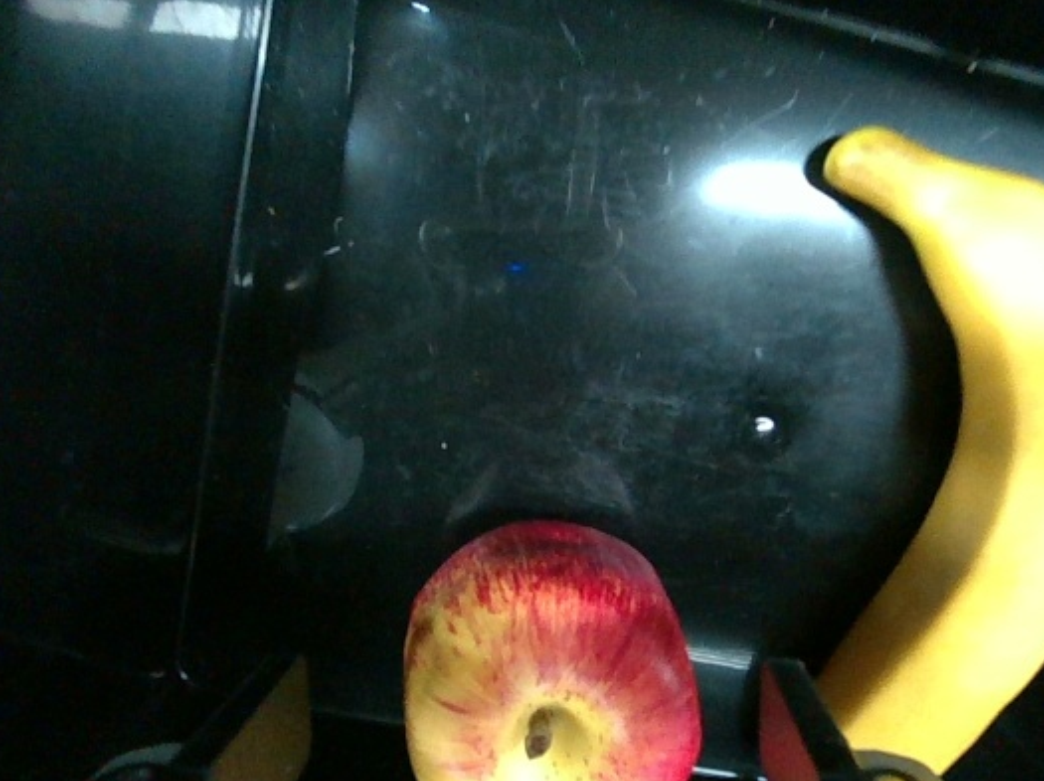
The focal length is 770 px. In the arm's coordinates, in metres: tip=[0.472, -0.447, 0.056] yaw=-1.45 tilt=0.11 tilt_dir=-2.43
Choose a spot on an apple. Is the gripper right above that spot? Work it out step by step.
Apple: pixel (549, 688)
Spot straight below the gripper: (534, 701)
Error right in the picture ~ 0.003 m
Error up in the picture ~ 0.007 m
Picture right, in the arm's axes = (cos(yaw), sin(yaw)) = (cos(-1.45), sin(-1.45)) = (0.121, -0.993)
Picture up, in the arm's axes = (-sin(yaw), cos(yaw)) = (0.993, 0.121)
Move = error right * picture right + error up * picture up = 0.003 * (0.121, -0.993) + 0.007 * (0.993, 0.121) = (0.007, -0.002) m
Goal = tip + move = (0.472, -0.447) + (0.007, -0.002) = (0.479, -0.449) m
Distance to move = sqrt(0.007**2 + (-0.002)**2) = 0.007 m
Lined up (within 0.02 m)? 0.007 < 0.02, so yes
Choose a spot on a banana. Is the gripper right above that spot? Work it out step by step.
Banana: pixel (1015, 460)
Spot straight below the gripper: (534, 701)
Error right in the picture ~ 0.117 m
Error up in the picture ~ 0.044 m
Picture right, in the arm's axes = (cos(yaw), sin(yaw)) = (cos(-1.45), sin(-1.45)) = (0.121, -0.993)
Picture up, in the arm's axes = (-sin(yaw), cos(yaw)) = (0.993, 0.121)
Move = error right * picture right + error up * picture up = 0.117 * (0.121, -0.993) + 0.044 * (0.993, 0.121) = (0.058, -0.111) m
Goal = tip + move = (0.472, -0.447) + (0.058, -0.111) = (0.530, -0.558) m
Distance to move = sqrt(0.058**2 + (-0.111)**2) = 0.125 m
Lined up (within 0.02 m)? 0.125 >= 0.02, so no
